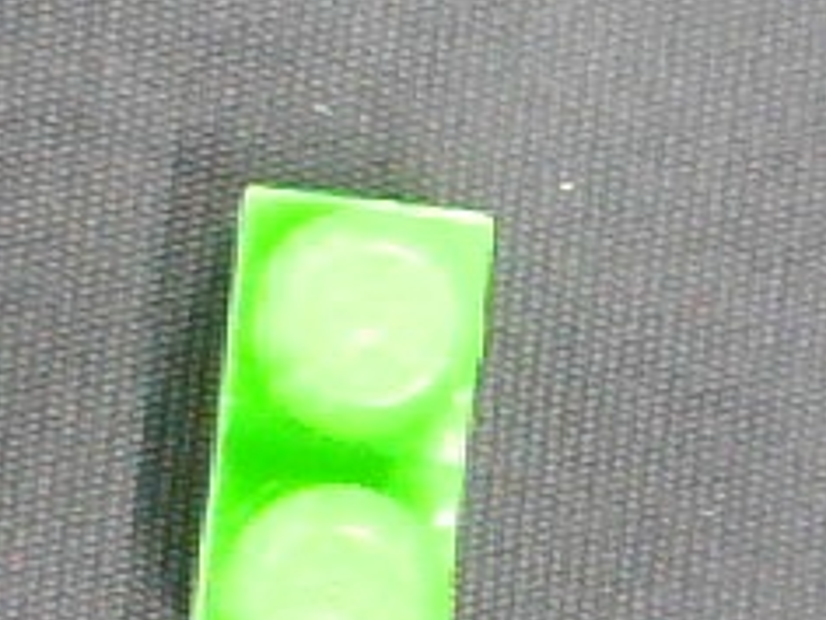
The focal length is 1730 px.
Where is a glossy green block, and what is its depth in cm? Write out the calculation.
Location: (358, 295)
Endpoints: (219, 439), (463, 468)
Size in the image = sqrt((463 - 219)^2 + (468 - 439)^2) = 246 px
Actual size: about 2.9 cm
Distance = focal length * actual size / size in the image = 1730 * 2.9 / 246 = 20.4 cm
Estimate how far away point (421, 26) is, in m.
0.245
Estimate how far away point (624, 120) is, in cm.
24.5
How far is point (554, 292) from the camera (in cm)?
24.5
